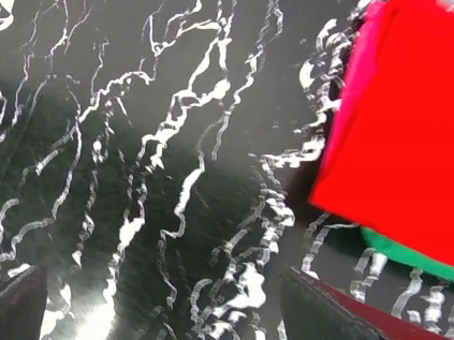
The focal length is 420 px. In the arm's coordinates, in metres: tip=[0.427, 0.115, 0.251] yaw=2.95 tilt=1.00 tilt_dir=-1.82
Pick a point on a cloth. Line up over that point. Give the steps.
Cloth: at (430, 94)
Spot straight below the gripper: (141, 275)
Gap right in the image ~ 0.236 m
Gap up in the image ~ 0.147 m
Image right, in the arm's axes = (cos(yaw), sin(yaw)) = (cos(2.95), sin(2.95)) = (-0.982, 0.190)
Image up, in the arm's axes = (-sin(yaw), cos(yaw)) = (-0.190, -0.982)
Move = gap right * image right + gap up * image up = 0.236 * (-0.982, 0.190) + 0.147 * (-0.190, -0.982) = (-0.260, -0.100) m
Target = tip + move = (0.427, 0.115) + (-0.260, -0.100) = (0.167, 0.015) m
Length of the move = sqrt((-0.260)**2 + (-0.100)**2) = 0.279 m
Lined up before moving (within 0.02 m)? 0.279 >= 0.02, so no
